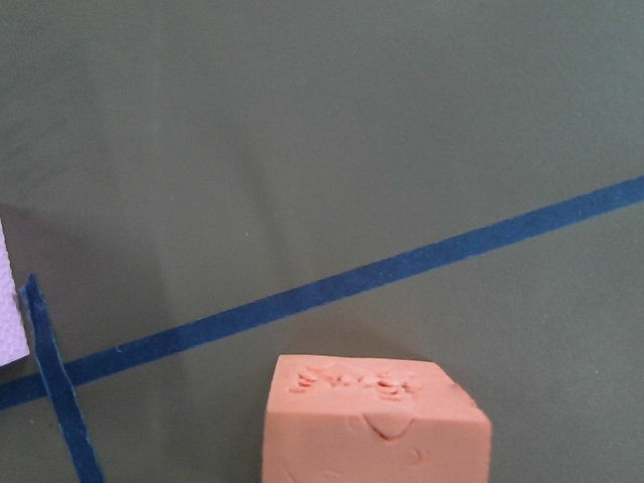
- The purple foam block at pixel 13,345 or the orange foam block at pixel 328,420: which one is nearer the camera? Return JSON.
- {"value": "orange foam block"}
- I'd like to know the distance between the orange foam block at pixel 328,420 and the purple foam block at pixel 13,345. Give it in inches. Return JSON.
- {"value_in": 5}
